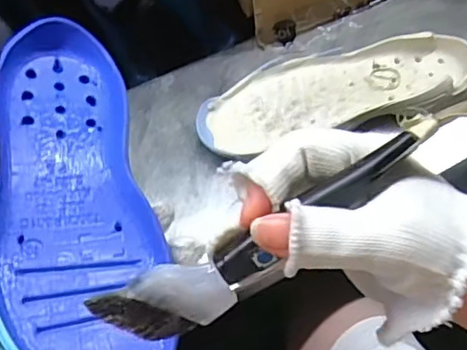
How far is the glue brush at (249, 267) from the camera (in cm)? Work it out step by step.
Edges: (91, 312), (438, 125)
Real span across the line of sight ≈ 16.9 cm
Span in the image = sqrt((438 - 91)^2 + (312 - 125)^2) = 394 px
Focal length ≈ 580 px
Distance = focal length * real span / span in the image = 580 * 16.9 / 394 = 24.9 cm
